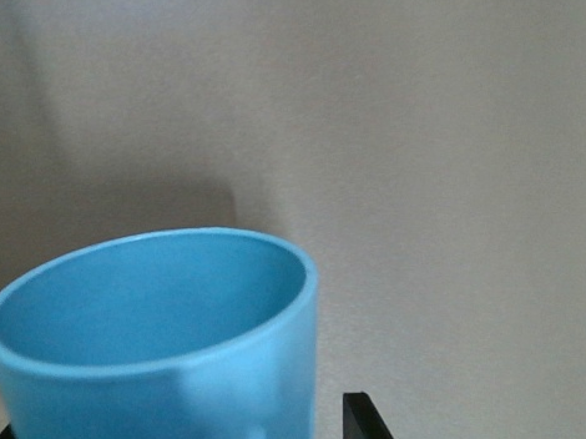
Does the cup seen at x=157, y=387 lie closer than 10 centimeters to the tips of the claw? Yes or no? yes
